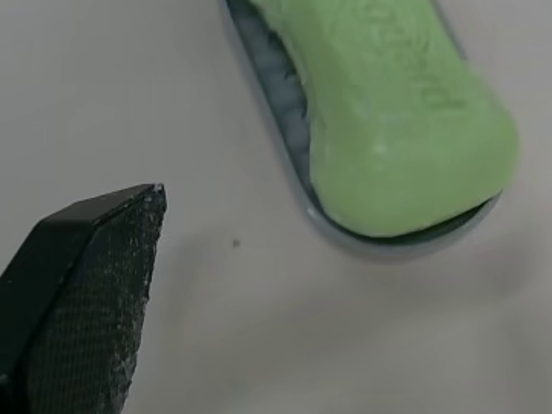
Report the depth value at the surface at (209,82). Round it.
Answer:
Approximately 16 cm
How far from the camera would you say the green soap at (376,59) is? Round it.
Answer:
Approximately 13 cm
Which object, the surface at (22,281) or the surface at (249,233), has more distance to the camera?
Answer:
The surface at (249,233)
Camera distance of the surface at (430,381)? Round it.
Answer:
Approximately 13 cm
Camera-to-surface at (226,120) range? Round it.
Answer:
Approximately 15 cm
